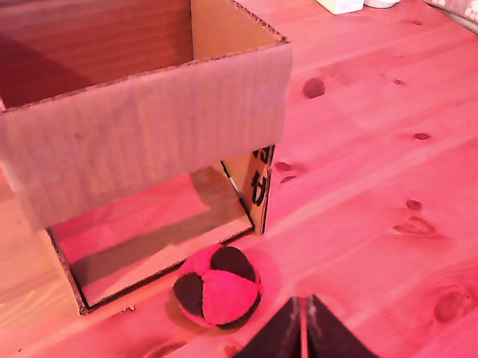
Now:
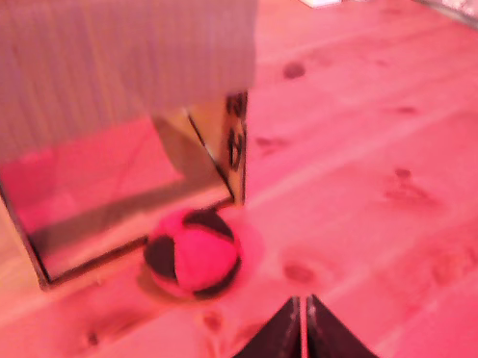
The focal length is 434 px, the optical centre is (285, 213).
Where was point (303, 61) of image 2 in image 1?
[323, 77]
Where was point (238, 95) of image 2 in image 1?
[266, 147]
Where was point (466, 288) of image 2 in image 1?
[465, 327]
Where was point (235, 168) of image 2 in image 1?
[258, 203]
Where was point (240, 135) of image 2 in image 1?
[264, 177]
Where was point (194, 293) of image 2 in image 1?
[217, 325]
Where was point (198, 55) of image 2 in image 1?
[233, 122]
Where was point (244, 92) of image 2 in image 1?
[272, 145]
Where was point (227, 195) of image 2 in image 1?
[249, 226]
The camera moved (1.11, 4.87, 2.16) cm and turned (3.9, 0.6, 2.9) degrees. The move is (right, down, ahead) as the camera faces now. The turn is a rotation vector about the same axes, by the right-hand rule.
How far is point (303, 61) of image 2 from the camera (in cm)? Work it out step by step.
Match in image 1: (323, 77)
Lens distortion: small
Without the rotation = (323, 77) rotated by (-3.9, -0.6, -2.9) degrees = (312, 107)
Disparity in y = 107 - 61 = 46 px
Pixels from centre = 107 - 213 = -106 px
Depth = (focal length × move down - pixels from centre × move ahead) / disparity = (434 × 4.87 - (-106) × 2.16) / 46 = (2113.58 - (-228.96)) / 46 = 2342.54 / 46 = 50.9 cm
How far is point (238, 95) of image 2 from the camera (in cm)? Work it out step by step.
Match in image 1: (266, 147)
Lens distortion: small
Without the rotation = (266, 147) rotated by (-3.9, -0.6, -2.9) degrees = (259, 178)
Disparity in y = 178 - 95 = 83 px
Pixels from centre = 178 - 213 = -35 px
Depth = (focal length × move down - pixels from centre × move ahead) / disparity = (434 × 4.87 - (-35) × 2.16) / 83 = (2113.58 - (-75.6)) / 83 = 2189.18 / 83 = 26.4 cm
